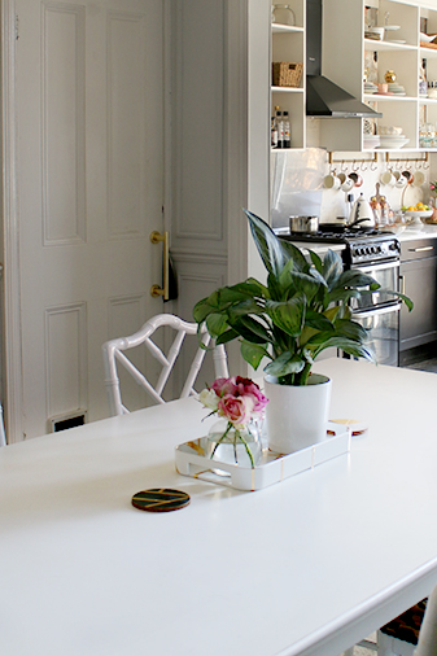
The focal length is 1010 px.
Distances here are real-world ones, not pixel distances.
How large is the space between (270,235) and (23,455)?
676 mm

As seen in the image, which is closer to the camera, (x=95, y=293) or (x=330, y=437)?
(x=330, y=437)

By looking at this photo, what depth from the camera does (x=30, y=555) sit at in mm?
1606

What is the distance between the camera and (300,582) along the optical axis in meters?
1.49

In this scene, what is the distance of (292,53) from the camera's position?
5.71 m

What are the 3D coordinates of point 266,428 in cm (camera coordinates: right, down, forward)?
(10, 20, 209)

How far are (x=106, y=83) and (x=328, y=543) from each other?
310 centimetres

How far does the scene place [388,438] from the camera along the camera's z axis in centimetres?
221

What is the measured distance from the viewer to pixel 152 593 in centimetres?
147

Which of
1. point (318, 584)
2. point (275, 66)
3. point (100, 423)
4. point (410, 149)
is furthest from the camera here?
point (410, 149)

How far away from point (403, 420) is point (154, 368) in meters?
2.37

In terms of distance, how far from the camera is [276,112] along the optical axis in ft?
18.9

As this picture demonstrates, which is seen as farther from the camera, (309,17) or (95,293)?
(309,17)

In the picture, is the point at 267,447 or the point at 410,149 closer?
the point at 267,447

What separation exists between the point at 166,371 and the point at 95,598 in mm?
1335

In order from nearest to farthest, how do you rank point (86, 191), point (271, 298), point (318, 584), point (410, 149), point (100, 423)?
point (318, 584) < point (271, 298) < point (100, 423) < point (86, 191) < point (410, 149)

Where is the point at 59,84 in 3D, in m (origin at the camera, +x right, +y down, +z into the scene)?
(-0.65, -0.99, 4.12)

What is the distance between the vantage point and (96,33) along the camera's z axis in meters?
4.24

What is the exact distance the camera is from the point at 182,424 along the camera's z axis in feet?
7.75

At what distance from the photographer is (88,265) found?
4.34 meters

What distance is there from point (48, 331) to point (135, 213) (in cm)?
70

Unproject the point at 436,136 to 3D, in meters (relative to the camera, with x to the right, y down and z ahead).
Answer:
(1.60, -1.41, 7.33)

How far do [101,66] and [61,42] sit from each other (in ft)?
0.77
